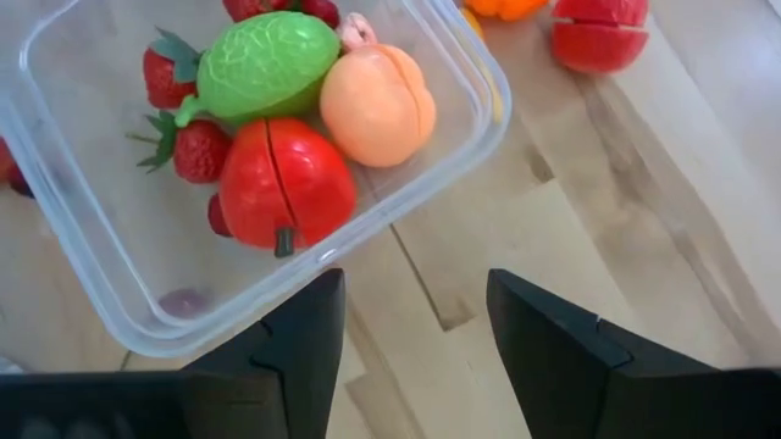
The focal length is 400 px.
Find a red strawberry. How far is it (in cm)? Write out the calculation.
Location: (172, 56)
Edges: (166, 107), (173, 34)
Apparent size = √((173 − 166)² + (107 − 34)²) = 73 px
True size ≈ 3.6 cm
Depth = focal length × true size / apparent size = 400 × 3.6 / 73 = 19.7 cm
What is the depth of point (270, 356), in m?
0.061
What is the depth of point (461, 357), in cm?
19.9
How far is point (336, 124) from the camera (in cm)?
17.3
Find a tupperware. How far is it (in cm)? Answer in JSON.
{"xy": [144, 250], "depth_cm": 21.4}
